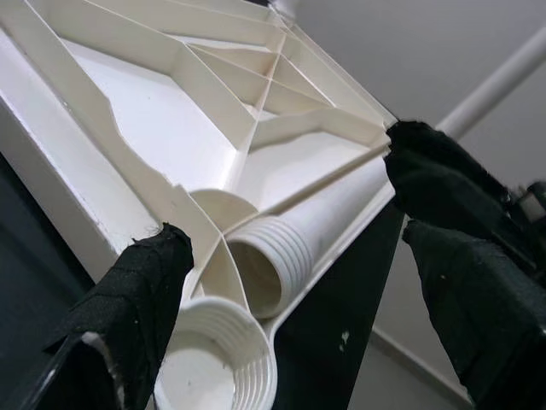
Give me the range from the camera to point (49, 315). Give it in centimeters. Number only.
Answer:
15.0
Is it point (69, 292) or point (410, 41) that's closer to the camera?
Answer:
point (69, 292)
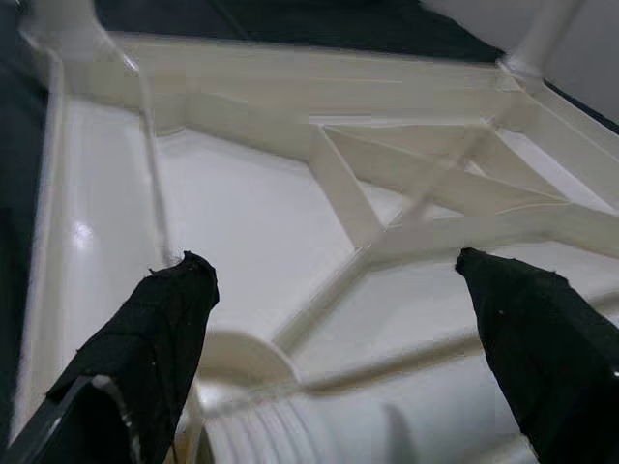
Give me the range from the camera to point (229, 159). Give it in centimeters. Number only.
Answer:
26.0
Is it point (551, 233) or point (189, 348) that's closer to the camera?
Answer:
point (189, 348)
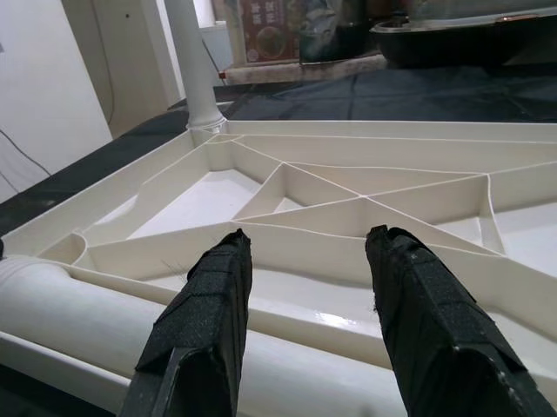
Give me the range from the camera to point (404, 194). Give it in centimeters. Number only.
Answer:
23.7
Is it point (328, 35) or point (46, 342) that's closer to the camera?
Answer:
point (46, 342)
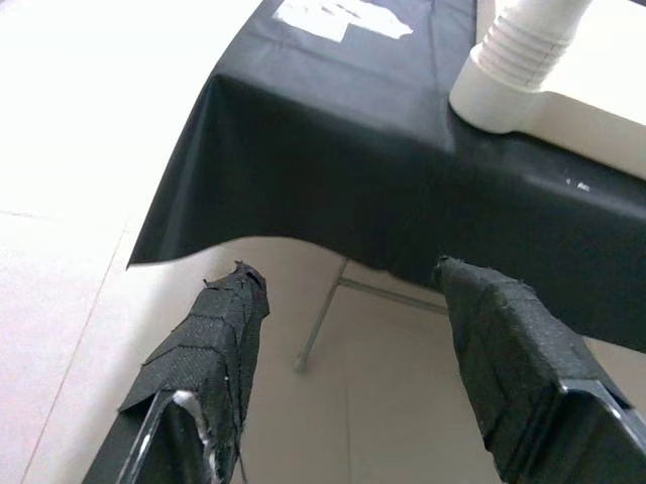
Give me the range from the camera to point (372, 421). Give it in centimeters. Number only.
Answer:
83.0
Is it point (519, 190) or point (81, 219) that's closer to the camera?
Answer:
point (519, 190)
